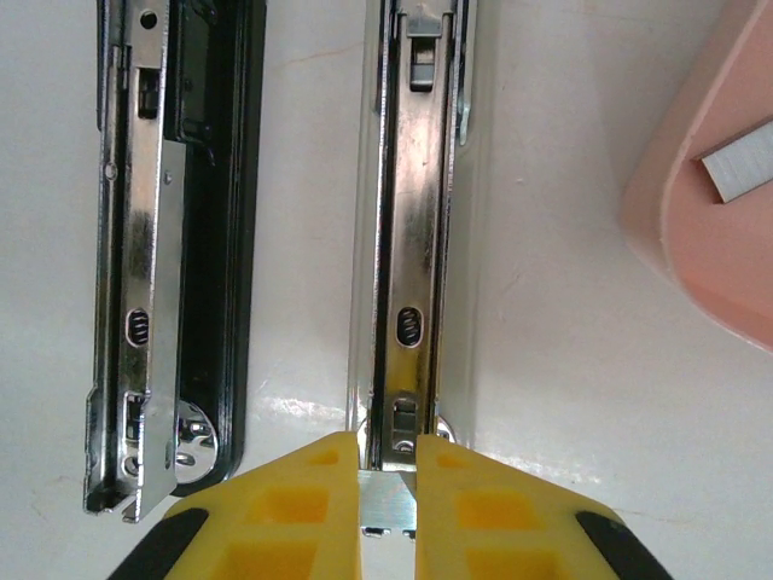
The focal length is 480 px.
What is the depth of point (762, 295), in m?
0.117
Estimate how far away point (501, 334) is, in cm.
13.1
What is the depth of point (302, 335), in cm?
14.0
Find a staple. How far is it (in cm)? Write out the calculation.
Pixel: (739, 163)
Edges: (736, 139), (759, 186)
Size in the image = √((759 − 736)² + (186 − 139)²) = 52 px
Physical size ≈ 1.2 cm
Distance from the camera = focal length × physical size ÷ size in the image = 480 × 1.2 ÷ 52 = 11.1 cm
